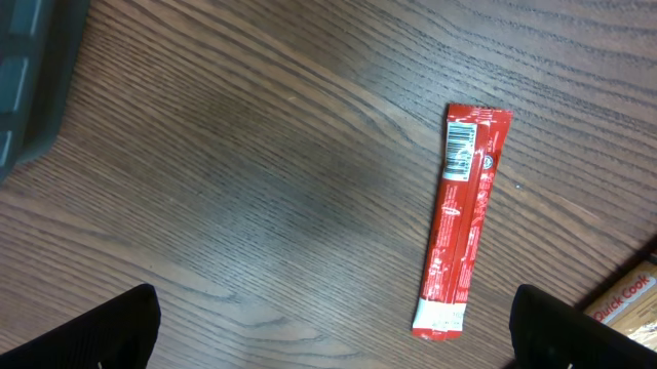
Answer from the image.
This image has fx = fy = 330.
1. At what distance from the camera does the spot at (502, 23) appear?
About 176 millimetres
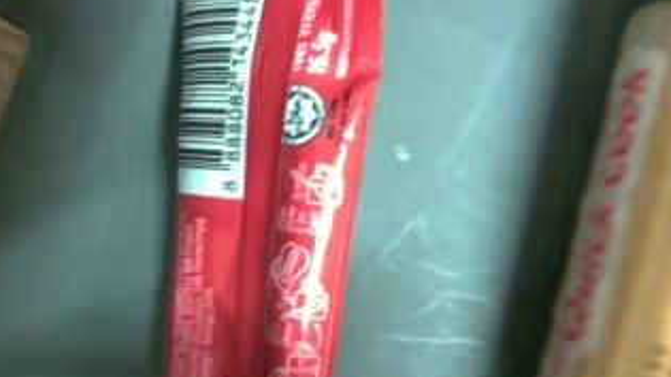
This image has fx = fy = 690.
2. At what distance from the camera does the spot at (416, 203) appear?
About 110 millimetres
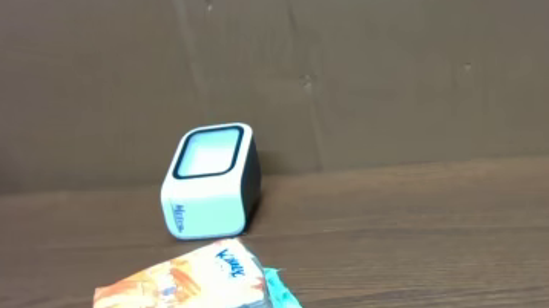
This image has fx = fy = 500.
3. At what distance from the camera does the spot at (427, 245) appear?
About 433 millimetres
